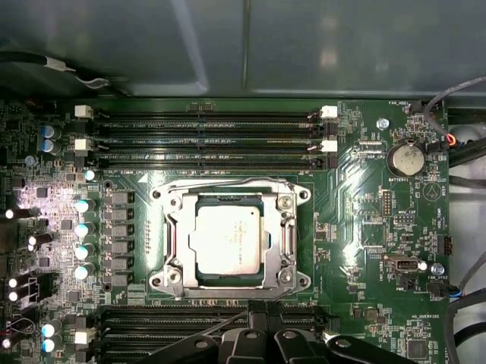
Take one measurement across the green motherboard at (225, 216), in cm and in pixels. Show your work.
Physical size ≈ 13.9 cm
Opposite edges: (225, 98), (225, 317)
Size in the image = 317 - 98 = 219 px
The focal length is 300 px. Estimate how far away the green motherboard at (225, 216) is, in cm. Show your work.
Distance from the camera = focal length × physical size / size in the image = 300 × 13.9 / 219 = 19.0 cm
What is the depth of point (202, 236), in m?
0.19
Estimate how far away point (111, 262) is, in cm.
18.5
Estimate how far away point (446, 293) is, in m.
0.18
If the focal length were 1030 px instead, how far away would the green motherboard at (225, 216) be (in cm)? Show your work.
Distance from the camera = focal length × physical size / size in the image = 1030 × 13.9 / 219 = 65.4 cm
